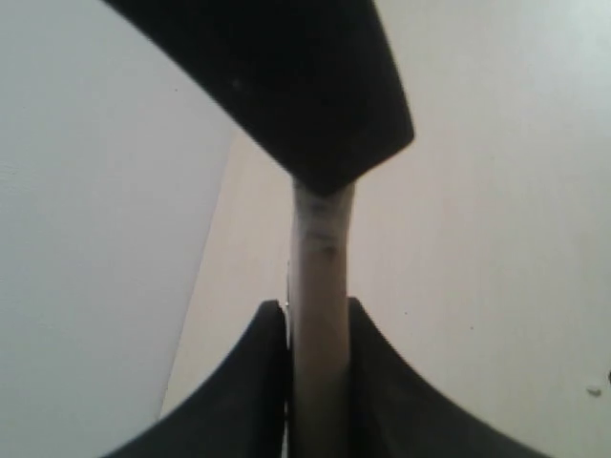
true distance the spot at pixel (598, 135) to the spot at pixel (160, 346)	0.33 m.
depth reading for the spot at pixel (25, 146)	0.38 m.
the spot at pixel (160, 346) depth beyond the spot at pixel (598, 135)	0.19 m.
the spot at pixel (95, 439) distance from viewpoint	0.32 m.
